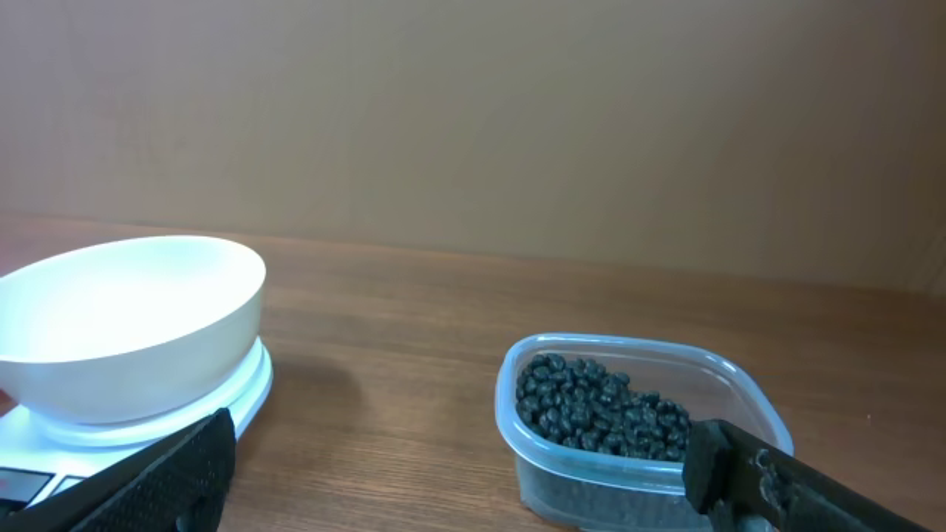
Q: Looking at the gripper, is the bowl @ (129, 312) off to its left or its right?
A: Left.
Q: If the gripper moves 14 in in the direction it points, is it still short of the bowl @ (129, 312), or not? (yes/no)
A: no
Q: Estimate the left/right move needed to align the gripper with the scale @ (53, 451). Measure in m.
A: About 0.248 m left.
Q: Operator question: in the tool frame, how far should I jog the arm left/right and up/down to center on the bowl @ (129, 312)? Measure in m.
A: The gripper should go 0.264 m left and 0.115 m down.
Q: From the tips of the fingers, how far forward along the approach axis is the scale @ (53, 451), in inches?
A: About 5.4 in along the axis.
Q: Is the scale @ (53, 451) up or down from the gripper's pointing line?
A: Go down.
